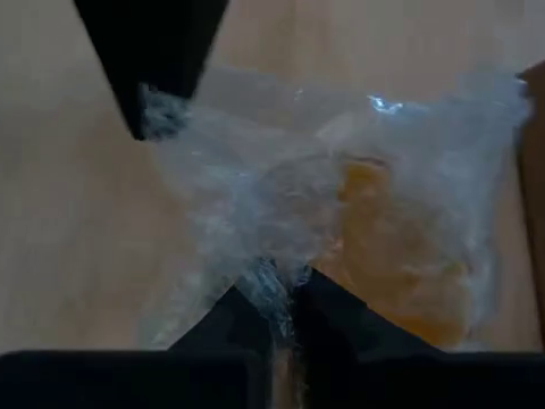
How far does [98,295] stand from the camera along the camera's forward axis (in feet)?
0.607

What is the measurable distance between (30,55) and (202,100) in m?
0.102

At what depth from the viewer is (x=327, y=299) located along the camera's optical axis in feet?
0.243

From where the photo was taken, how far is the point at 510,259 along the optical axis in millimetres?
256

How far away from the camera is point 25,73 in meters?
0.195

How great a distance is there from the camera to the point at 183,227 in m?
0.203

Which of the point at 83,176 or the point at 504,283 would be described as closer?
the point at 83,176

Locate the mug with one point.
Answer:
(376,228)

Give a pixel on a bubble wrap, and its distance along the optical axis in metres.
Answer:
[157, 109], 0.085 metres

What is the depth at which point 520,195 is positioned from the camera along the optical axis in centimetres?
26.8

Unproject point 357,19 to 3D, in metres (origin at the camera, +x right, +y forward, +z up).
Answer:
(0.058, 0.260, 0.128)

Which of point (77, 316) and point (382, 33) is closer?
point (77, 316)

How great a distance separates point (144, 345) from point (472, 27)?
313 millimetres

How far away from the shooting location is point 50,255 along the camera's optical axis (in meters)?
0.182

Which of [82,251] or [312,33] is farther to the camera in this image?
[312,33]

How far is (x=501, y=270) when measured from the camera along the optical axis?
0.253 meters

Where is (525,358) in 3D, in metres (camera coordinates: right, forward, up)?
(0.023, 0.035, -0.014)

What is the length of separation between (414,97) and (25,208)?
25.2 cm

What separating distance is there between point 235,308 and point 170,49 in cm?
5.6
